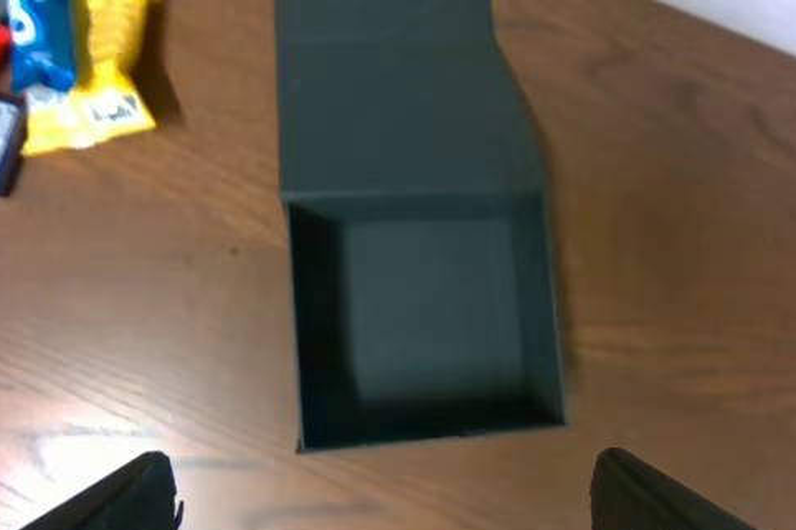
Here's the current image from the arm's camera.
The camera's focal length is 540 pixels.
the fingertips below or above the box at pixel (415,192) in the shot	below
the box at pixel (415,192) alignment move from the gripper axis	right 3 centimetres and down 4 centimetres
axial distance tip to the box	37 centimetres
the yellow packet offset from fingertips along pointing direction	36 centimetres
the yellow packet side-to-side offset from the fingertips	left 24 centimetres
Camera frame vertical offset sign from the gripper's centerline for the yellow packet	up
